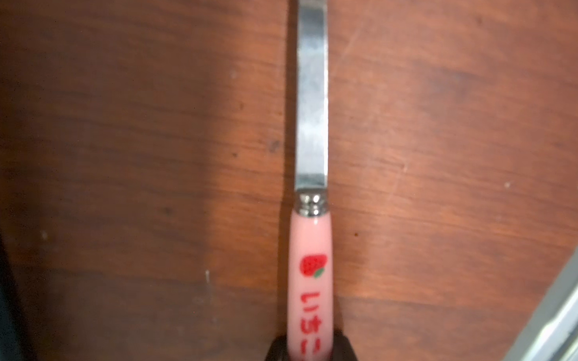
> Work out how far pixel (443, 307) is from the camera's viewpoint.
Roughly 9 cm from the viewpoint.
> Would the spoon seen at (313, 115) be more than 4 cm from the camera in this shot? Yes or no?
yes
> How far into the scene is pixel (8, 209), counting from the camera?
Somewhere near 7 cm.
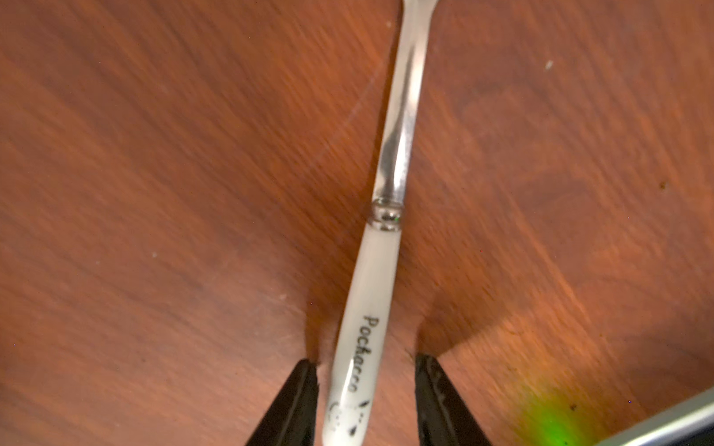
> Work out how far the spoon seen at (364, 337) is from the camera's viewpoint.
Roughly 8 cm from the viewpoint.
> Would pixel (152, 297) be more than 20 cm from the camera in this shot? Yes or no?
no
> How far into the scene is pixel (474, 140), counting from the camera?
Somewhere near 7 cm.
